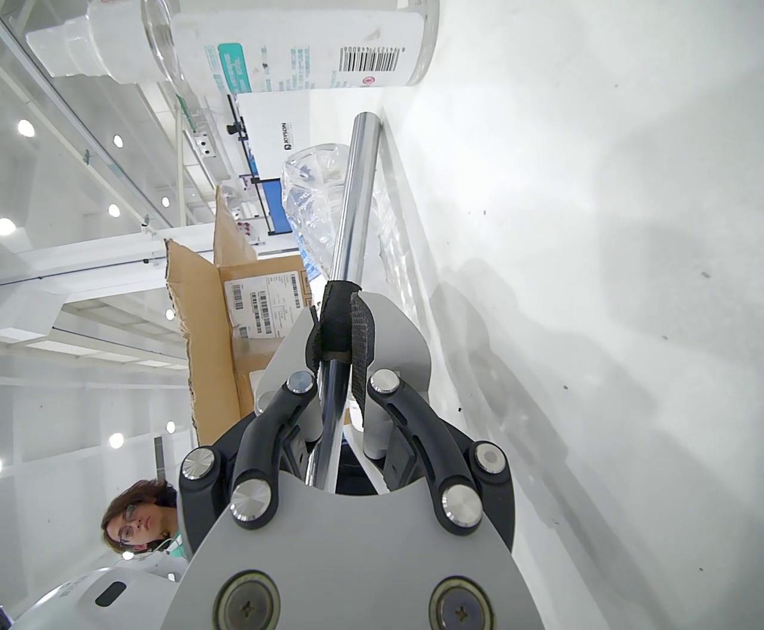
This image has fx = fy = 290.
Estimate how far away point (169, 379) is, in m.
5.80
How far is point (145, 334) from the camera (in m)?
5.25
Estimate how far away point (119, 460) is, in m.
4.45
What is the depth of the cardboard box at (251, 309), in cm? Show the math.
True size: about 15.8 cm
Edge pixels: (179, 323), (311, 298)
Size in the image = sqrt((311 - 179)^2 + (323 - 298)^2) = 134 px
Depth = focal length * true size / size in the image = 290 * 15.8 / 134 = 34.2 cm
